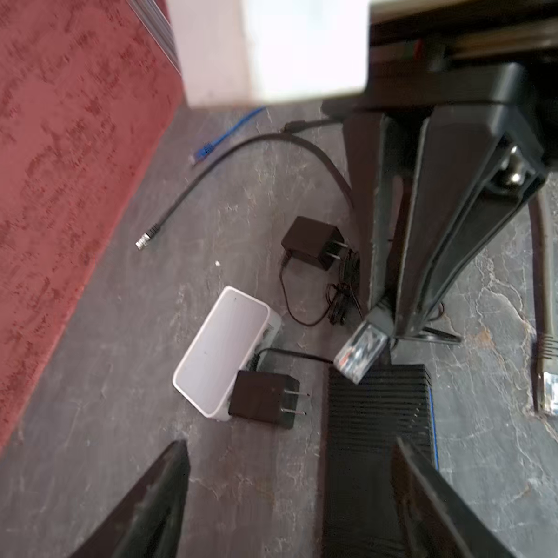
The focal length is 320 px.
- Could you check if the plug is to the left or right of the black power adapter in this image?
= right
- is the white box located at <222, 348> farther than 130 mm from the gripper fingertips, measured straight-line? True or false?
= true
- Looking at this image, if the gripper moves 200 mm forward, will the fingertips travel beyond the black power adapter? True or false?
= true
